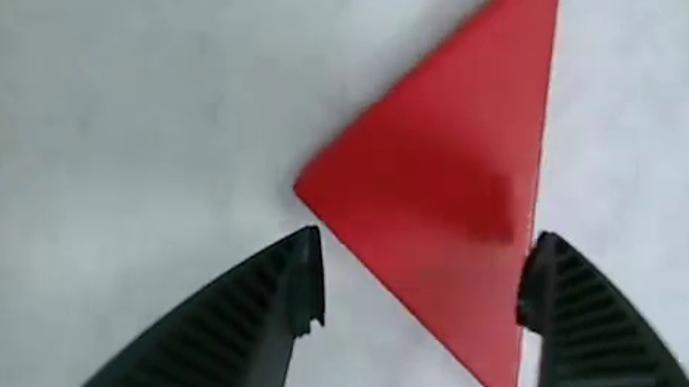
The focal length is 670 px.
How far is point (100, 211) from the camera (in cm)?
14.7
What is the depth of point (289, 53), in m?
0.139
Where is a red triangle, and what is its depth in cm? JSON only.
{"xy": [445, 167], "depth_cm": 14.1}
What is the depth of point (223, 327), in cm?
10.0
